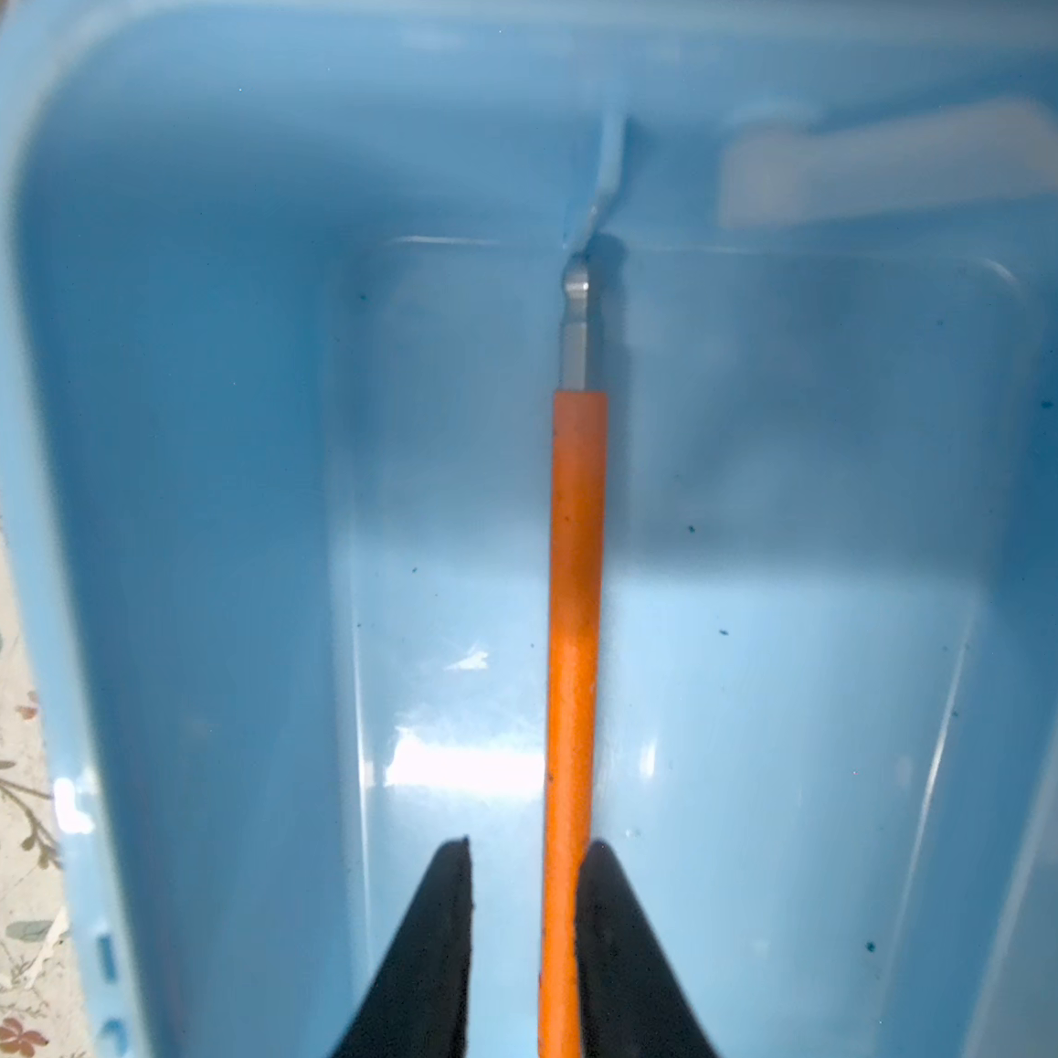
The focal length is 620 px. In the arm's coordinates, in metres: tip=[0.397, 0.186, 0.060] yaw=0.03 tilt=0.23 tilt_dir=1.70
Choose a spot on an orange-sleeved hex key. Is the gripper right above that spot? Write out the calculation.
Orange-sleeved hex key: at (579, 409)
Spot straight below the gripper: (524, 714)
Error right in the image ≈ 0.011 m
Error up in the image ≈ 0.064 m
Image right, in the arm's axes = (cos(yaw), sin(yaw)) = (cos(0.03), sin(0.03)) = (1.000, 0.030)
Image up, in the arm's axes = (-sin(yaw), cos(yaw)) = (-0.030, 1.000)
Move = error right · image right + error up · image up = 0.011 · (1.000, 0.030) + 0.064 · (-0.030, 1.000) = (0.009, 0.064) m
Target = tip + move = (0.397, 0.186) + (0.009, 0.064) = (0.406, 0.250) m
Distance to move = √(0.009² + 0.064²) = 0.065 m
Lined up (within 0.02 m)? 0.065 ≥ 0.02, so no
